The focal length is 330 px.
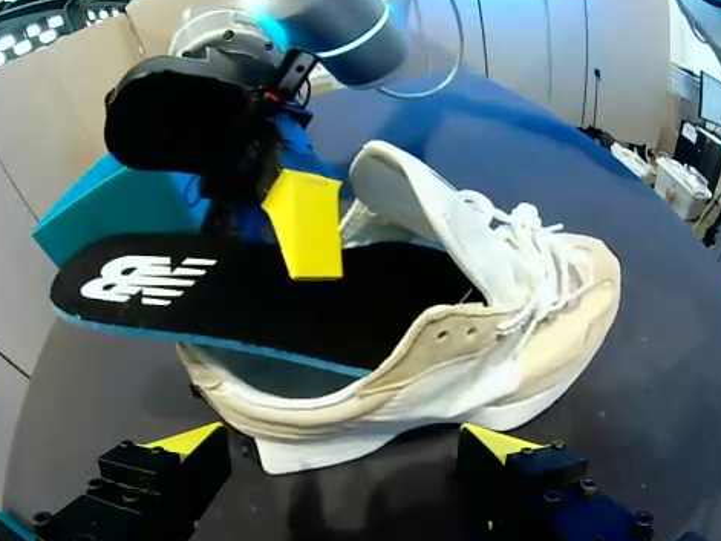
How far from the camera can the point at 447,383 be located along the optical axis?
5.24 inches

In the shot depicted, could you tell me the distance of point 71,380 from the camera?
0.264 metres

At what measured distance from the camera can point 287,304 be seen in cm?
12.2

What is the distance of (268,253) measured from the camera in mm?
135

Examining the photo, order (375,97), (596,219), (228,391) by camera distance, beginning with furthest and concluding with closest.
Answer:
(375,97)
(596,219)
(228,391)

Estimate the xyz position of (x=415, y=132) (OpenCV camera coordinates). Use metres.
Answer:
(0.094, -0.234, 0.508)

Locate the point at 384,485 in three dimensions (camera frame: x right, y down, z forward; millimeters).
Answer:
(16, 127, 162)

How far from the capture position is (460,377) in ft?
0.444

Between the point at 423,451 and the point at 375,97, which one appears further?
the point at 375,97

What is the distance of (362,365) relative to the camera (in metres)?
0.121

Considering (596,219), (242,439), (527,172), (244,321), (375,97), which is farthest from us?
(375,97)

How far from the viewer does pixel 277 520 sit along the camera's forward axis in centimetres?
15.3

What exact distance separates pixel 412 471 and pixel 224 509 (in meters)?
0.130

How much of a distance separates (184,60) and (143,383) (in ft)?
0.905

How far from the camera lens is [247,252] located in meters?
0.130

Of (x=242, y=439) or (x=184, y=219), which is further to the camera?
(x=184, y=219)

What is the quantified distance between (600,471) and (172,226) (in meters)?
0.502

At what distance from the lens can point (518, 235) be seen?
0.150m

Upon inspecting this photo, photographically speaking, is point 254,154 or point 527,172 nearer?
point 254,154

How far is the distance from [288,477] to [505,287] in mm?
172

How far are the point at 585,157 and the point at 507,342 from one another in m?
0.436

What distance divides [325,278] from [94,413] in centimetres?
31.5

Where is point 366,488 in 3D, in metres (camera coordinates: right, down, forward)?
(0.005, 0.130, 0.163)
